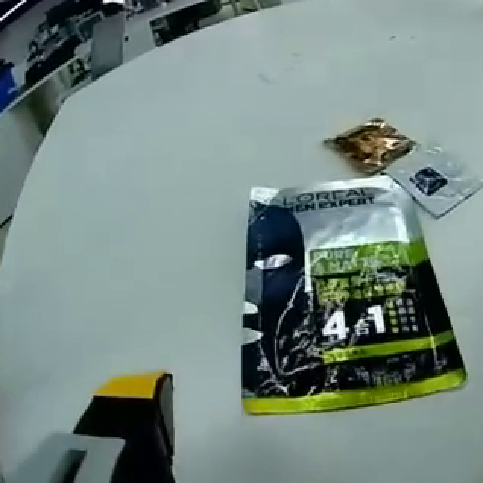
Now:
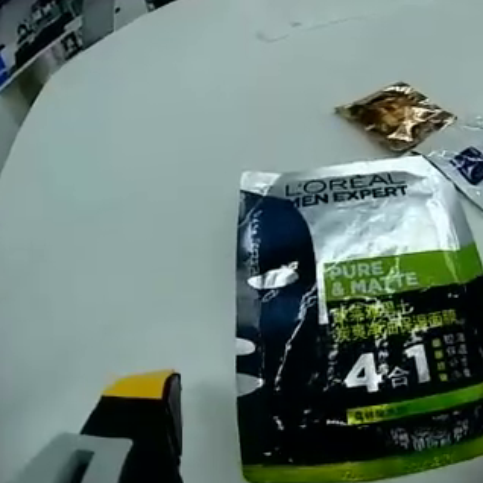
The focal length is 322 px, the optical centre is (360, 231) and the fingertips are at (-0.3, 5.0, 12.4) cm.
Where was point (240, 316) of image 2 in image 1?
[248, 287]
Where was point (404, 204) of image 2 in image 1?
[371, 209]
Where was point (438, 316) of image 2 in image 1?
[392, 286]
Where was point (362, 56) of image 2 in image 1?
[348, 95]
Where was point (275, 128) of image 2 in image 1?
[276, 154]
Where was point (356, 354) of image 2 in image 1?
[331, 312]
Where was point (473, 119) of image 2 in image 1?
[433, 146]
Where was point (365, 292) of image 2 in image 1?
[339, 269]
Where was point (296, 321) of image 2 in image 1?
[289, 290]
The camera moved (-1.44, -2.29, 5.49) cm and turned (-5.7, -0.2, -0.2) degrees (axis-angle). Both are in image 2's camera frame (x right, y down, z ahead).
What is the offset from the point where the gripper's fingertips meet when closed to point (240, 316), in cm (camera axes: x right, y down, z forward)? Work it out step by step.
Same point in image 1: (248, 287)
Lens distortion: noticeable, but triangulation still works here
Corrected for the turn = (248, 287) rotated by (5.7, 0.2, 0.2) degrees = (250, 254)
Disparity in y = 254 - 316 = -62 px
Pixels from centre = 254 - 231 = 23 px
Depth = (focal length * move down - pixels from centre * move ahead) / disparity = (322 * (-2.29) - 23 * 5.49) / (-62) = (-737.38 - 126.27) / (-62) = -863.65 / (-62) = 13.9 cm
Right of the camera ≈ -5.6 cm
Down from the camera ≈ 4.0 cm
From the fingertips = (right, down, depth) - fingertips = (-5.6, 4.0, 13.9) - (-0.3, 5.0, 12.4) = (-5.3, -1.0, 1.5) cm
Between the fingers? no
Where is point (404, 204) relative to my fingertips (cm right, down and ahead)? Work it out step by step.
Same point in image 1: (371, 209)
Lens distortion: small
Corrected for the turn = (371, 209) rotated by (5.7, 0.2, 0.2) degrees = (372, 177)
Disparity in x = 372 - 404 = -32 px
Pixels from centre = 372 - 360 = 12 px
Depth = (focal length * move right - pixels from centre * move ahead) / disparity = (322 * (-1.44) - 12 * 5.49) / (-32) = (-463.68 - 65.88) / (-32) = -529.56 / (-32) = 16.5 cm
Right of the camera = (x - centre x) * depth / focal length = (404 - 360) * 16.5 / 322 = 2.3 cm
Down from the camera = (y - centre y) * depth / focal length = (204 - 231) * 16.5 / 322 = -1.4 cm
From the fingertips = (right, down, depth) - fingertips = (2.3, -1.4, 16.5) - (-0.3, 5.0, 12.4) = (2.6, -6.4, 4.1) cm
Between the fingers? no
